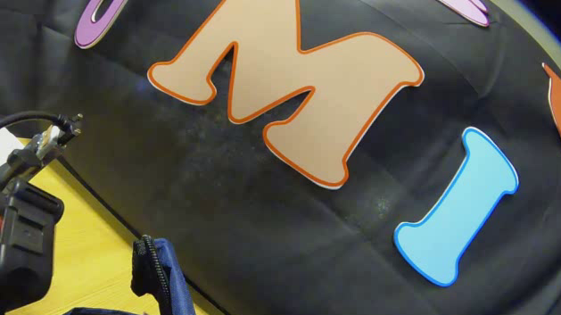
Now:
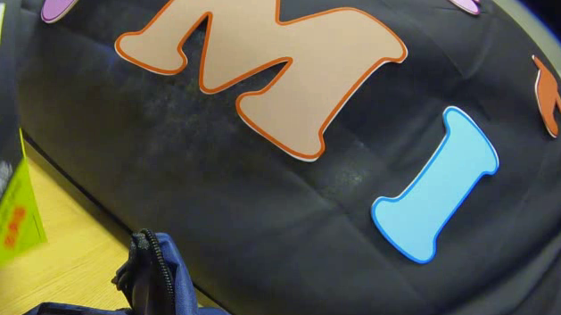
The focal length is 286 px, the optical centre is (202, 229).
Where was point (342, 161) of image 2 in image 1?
[365, 188]
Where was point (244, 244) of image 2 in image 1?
[271, 270]
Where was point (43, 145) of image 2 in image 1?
[77, 168]
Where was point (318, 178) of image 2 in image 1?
[343, 206]
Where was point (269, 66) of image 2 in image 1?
[293, 95]
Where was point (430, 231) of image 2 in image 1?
[452, 254]
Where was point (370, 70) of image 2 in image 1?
[389, 96]
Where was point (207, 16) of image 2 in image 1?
[233, 46]
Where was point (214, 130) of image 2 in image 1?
[243, 159]
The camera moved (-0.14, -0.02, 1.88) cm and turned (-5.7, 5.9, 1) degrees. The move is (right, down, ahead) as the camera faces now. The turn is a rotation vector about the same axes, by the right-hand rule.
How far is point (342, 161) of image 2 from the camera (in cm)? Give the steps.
In image 1: (365, 188)
Lens distortion: too large to triangulate
Depth ≈ 39.9 cm
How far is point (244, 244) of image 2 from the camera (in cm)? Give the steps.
In image 1: (271, 270)
Lens distortion: too large to triangulate
Depth ≈ 51.2 cm
